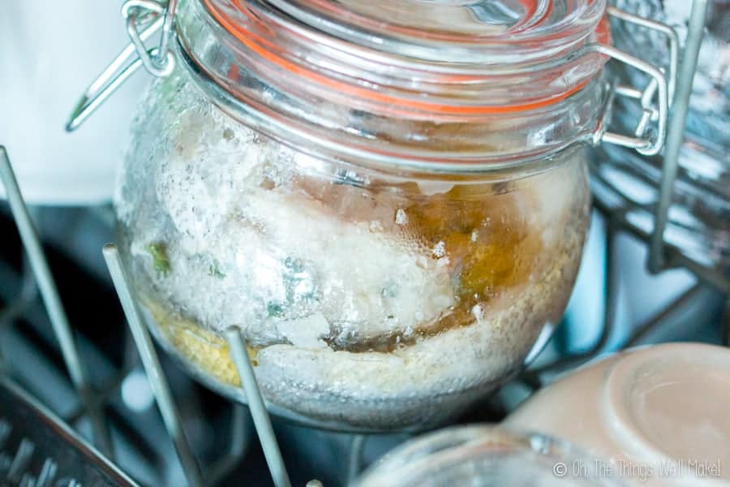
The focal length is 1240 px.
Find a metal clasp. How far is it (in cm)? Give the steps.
Pixel: (644, 94)
Endpoints: (642, 18), (644, 154)
Size in pixels = √((644 − 642)² + (154 − 18)²) = 136 px
True size ≈ 3.3 cm
Depth = focal length × true size ÷ size in pixels = 1240 × 3.3 ÷ 136 = 30.1 cm
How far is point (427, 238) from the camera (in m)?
0.287
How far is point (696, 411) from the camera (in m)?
0.281
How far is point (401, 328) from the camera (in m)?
0.290
